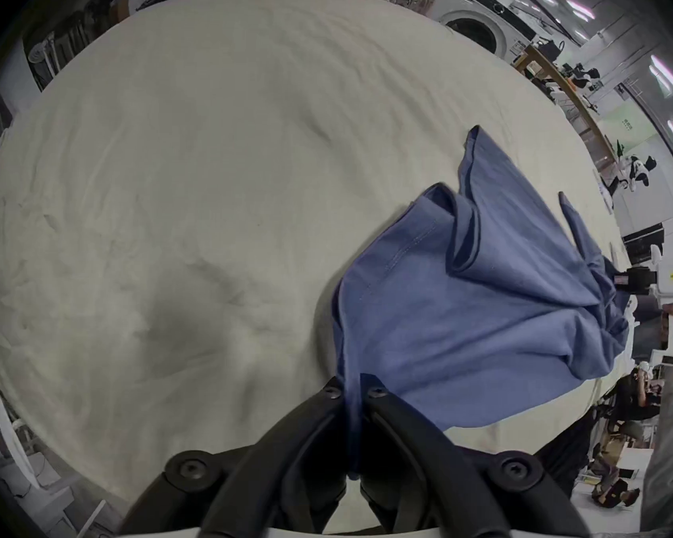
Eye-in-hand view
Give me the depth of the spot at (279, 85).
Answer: I'd say 144 mm.
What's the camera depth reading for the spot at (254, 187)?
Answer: Depth: 123 mm.
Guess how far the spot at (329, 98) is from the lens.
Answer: The camera is 152 mm from the spot at (329, 98).
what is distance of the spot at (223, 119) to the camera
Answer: Roughly 126 mm from the viewpoint.
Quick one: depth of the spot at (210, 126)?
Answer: The depth is 122 mm.
